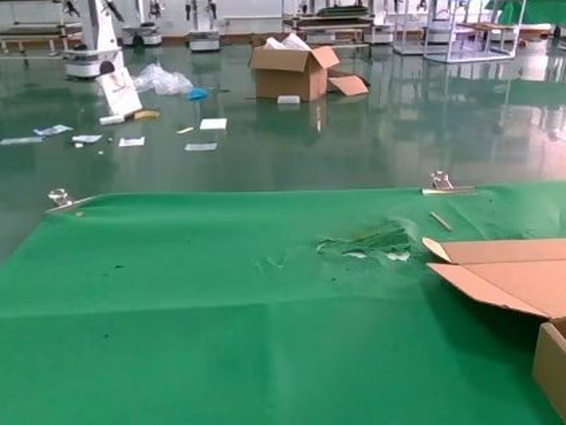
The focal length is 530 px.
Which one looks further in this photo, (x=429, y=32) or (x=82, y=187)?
(x=429, y=32)

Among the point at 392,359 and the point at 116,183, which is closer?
the point at 392,359

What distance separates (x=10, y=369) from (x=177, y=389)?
0.149 metres

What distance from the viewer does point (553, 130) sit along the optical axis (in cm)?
340.7

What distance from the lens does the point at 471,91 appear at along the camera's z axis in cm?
427.7

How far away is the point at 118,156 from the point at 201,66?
2259mm

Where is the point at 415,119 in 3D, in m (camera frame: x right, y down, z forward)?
(0.898, -0.628, 3.621)

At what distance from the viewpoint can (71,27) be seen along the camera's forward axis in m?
5.175

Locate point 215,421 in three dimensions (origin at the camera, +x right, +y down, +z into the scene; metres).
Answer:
(-0.050, 0.154, 0.381)

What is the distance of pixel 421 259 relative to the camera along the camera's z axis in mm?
594

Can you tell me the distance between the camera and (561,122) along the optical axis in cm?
354.4

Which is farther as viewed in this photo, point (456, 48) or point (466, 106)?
point (456, 48)

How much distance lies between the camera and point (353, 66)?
4978 millimetres

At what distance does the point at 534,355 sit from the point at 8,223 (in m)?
2.336

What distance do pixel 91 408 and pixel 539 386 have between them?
0.345 meters

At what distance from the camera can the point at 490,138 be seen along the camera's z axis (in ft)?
10.810

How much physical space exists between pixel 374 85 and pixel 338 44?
1.120 meters

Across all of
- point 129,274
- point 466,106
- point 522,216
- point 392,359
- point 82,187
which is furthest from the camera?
point 466,106

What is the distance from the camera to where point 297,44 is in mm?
4064

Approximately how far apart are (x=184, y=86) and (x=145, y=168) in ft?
5.075

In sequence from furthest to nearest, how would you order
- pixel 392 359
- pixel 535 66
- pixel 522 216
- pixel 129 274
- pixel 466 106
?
pixel 535 66, pixel 466 106, pixel 522 216, pixel 129 274, pixel 392 359

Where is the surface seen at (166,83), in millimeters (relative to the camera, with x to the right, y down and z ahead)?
(-956, -1058, 4353)

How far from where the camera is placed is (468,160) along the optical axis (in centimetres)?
298.6
